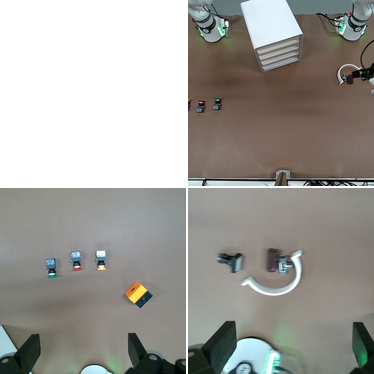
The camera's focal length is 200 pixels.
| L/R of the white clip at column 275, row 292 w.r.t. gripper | left |
